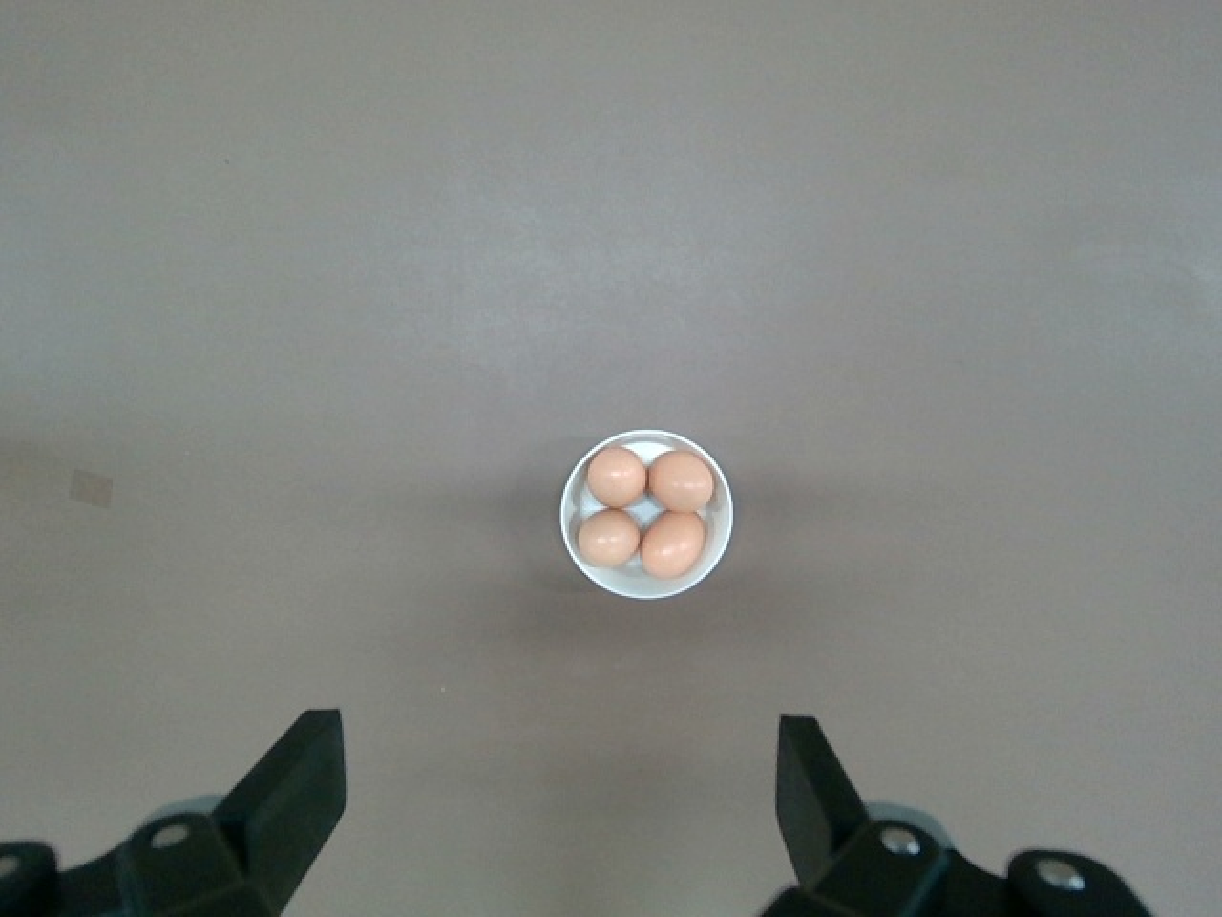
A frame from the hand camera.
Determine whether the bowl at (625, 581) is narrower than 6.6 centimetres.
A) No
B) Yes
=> A)
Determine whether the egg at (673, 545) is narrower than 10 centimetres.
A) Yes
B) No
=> A)
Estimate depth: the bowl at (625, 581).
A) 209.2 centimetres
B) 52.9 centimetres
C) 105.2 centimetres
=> B)
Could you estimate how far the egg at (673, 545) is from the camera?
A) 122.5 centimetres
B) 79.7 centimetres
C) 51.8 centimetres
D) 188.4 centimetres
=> C)
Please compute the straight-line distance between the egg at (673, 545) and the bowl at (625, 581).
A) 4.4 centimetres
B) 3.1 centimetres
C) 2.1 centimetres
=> A)
